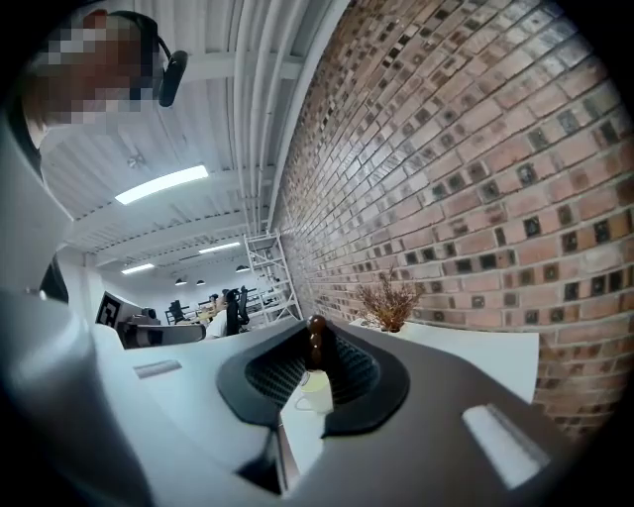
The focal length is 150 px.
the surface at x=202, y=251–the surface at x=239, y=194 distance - 201 cm
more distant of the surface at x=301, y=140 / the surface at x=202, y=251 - The surface at x=202, y=251
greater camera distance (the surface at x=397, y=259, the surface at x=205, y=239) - The surface at x=205, y=239
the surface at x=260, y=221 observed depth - 364 cm
